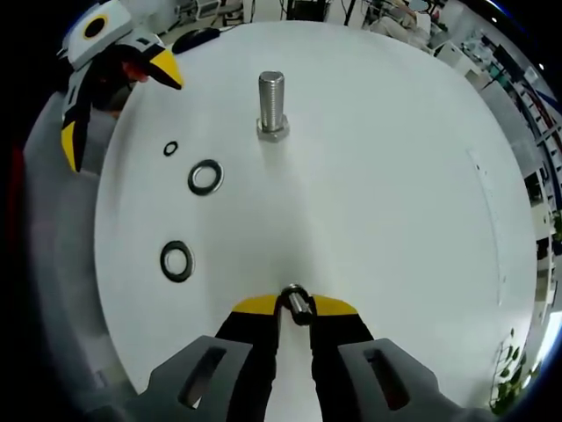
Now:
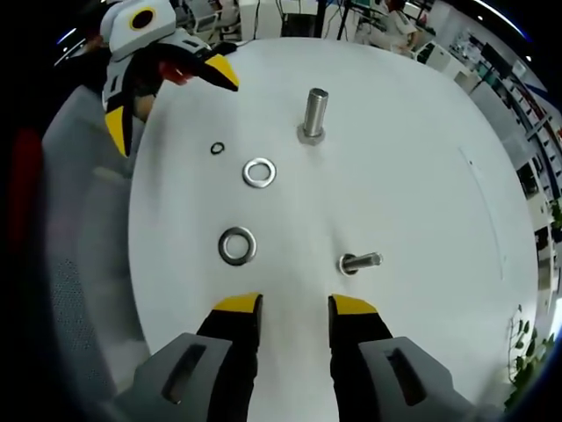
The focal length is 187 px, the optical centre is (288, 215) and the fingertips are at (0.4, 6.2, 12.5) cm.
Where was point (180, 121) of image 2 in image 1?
[144, 119]
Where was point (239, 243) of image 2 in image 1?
[178, 259]
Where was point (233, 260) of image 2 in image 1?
[173, 276]
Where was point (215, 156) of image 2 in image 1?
[167, 158]
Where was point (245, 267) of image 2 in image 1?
[185, 283]
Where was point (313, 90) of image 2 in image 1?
[264, 75]
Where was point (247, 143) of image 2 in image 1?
[199, 142]
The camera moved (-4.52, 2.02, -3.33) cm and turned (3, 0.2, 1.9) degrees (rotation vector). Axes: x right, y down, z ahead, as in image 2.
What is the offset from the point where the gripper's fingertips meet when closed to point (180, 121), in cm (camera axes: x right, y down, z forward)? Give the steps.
In image 1: (144, 119)
Lens distortion: too large to triangulate
Depth by eye ~ 21.3 cm
Right of the camera ~ -15.6 cm
Down from the camera ~ -13.5 cm
Offset = (right, down, depth) - fingertips = (-15.6, -13.5, 21.3) - (0.4, 6.2, 12.5) = (-16.0, -19.7, 8.8) cm
Is that point where the fingertips would close? no
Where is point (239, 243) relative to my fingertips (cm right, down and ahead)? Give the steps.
In image 1: (178, 259)
Lens distortion: too large to triangulate
Depth by eye ~ 16.5 cm
Right of the camera ~ -4.5 cm
Down from the camera ~ 2.6 cm
Offset = (right, down, depth) - fingertips = (-4.5, 2.6, 16.5) - (0.4, 6.2, 12.5) = (-4.9, -3.6, 4.0) cm
Is that point where the fingertips would close? no
